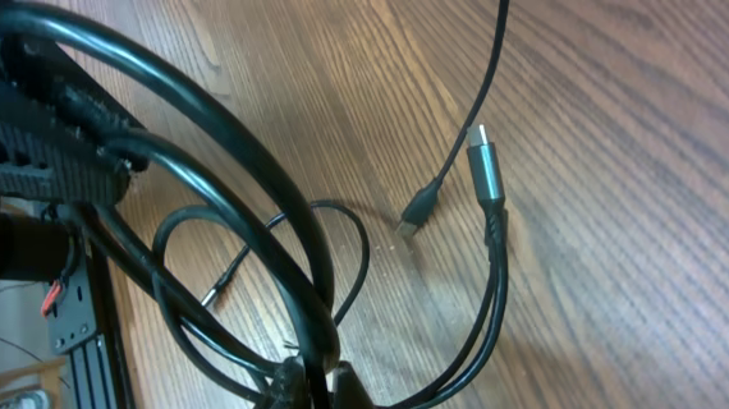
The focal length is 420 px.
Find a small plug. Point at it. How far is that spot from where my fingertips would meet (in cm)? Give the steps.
Where the fingertips would meet: pixel (327, 380), depth: about 9.5 cm
Small plug: pixel (417, 211), depth: about 29.0 cm
Forward = object depth - fingertip depth = 29.0 - 9.5 = 19.5 cm
Right of the fingertips: about 6.2 cm
Down from the fingertips: about -4.6 cm
Straight-line distance = sqrt(forward^2 + right^2 + down^2) = sqrt(19.5^2 + 6.2^2 + (-4.6)^2) = 21.0 cm
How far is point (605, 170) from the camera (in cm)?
24.4
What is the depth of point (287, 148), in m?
0.353
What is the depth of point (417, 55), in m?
0.312
